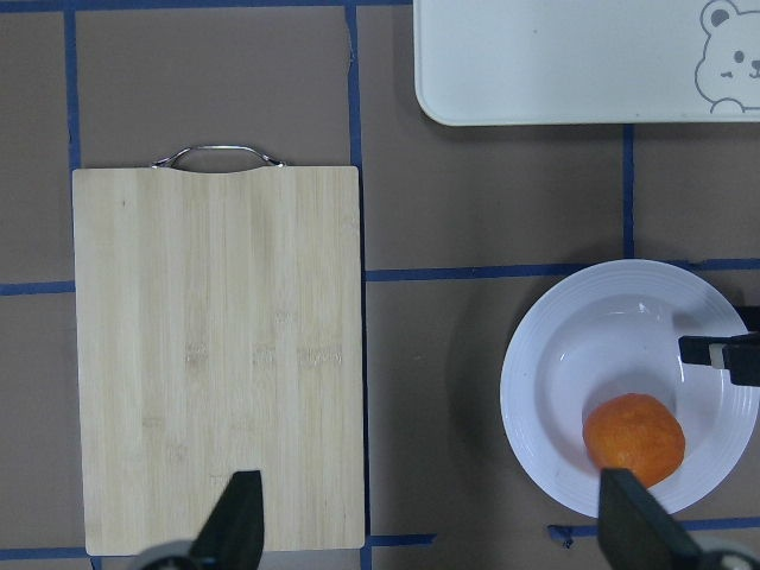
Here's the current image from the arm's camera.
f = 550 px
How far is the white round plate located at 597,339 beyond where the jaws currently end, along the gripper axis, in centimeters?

32.5 centimeters

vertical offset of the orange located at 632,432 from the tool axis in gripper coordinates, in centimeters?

down 8.6 centimeters

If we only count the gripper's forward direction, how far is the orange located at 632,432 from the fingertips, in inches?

10.4 inches

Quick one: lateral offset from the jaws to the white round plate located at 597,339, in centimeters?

right 17.7 centimeters

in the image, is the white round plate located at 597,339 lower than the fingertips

no

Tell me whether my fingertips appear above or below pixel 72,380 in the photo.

below

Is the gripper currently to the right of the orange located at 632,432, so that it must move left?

no

